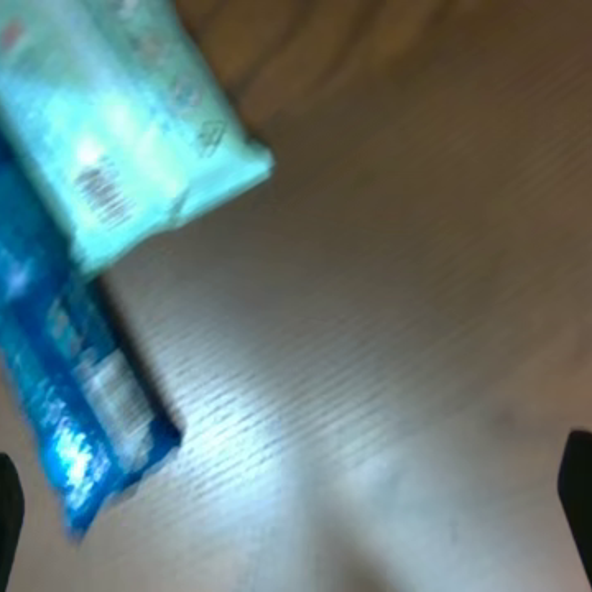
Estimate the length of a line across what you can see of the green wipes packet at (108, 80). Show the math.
Actual size ~ 7.1 cm
Opposite edges: (10, 139), (184, 36)
Size in the image = sqrt((184 - 10)**2 + (139 - 36)**2) = 202 px
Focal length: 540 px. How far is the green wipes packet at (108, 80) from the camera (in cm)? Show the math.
Depth = focal length * actual size / size in the image = 540 * 7.1 / 202 = 19.0 cm
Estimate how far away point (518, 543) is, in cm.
30.4
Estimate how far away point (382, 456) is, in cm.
27.3
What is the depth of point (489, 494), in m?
0.291
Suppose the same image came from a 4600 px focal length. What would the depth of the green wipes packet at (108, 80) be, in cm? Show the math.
Depth = focal length * actual size / size in the image = 4600 * 7.1 / 202 = 161.7 cm
